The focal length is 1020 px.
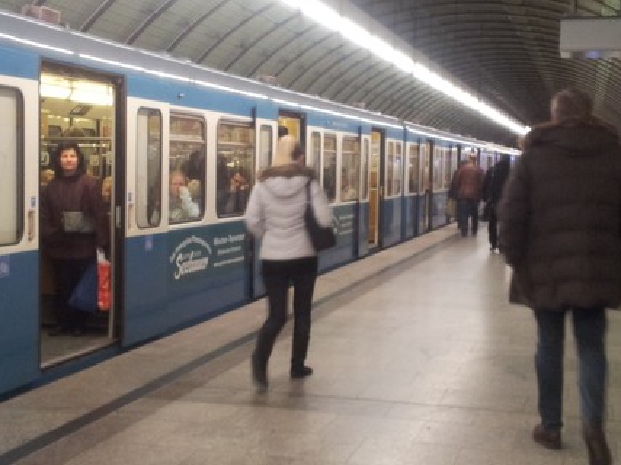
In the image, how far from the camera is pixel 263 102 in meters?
10.9

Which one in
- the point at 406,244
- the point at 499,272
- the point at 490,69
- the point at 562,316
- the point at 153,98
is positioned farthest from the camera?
the point at 490,69

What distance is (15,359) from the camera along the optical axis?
6.10 m

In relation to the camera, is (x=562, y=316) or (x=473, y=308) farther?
(x=473, y=308)

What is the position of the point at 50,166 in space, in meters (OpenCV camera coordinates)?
(-2.29, -0.58, 8.86)

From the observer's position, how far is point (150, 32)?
18650mm

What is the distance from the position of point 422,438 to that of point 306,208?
171 cm

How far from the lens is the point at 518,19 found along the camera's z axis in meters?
26.9

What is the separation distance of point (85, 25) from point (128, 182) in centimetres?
969

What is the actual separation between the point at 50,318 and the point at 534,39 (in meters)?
24.1

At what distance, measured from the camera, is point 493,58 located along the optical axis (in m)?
35.1

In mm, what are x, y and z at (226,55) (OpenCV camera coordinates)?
(-1853, -3878, 22261)

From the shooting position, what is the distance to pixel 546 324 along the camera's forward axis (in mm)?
5026

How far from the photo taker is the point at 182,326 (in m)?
8.91

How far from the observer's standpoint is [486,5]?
2509 cm

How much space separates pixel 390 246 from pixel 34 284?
1287cm

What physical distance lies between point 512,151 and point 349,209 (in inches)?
1226

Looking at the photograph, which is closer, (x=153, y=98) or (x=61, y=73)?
(x=61, y=73)

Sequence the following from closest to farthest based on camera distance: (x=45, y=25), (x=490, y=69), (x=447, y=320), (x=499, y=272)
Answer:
(x=45, y=25), (x=447, y=320), (x=499, y=272), (x=490, y=69)

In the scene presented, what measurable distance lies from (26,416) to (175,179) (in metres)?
3.33

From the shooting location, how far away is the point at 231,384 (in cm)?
683

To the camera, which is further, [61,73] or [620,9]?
[620,9]

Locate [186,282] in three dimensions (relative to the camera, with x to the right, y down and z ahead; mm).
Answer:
(-1086, 441, 8892)
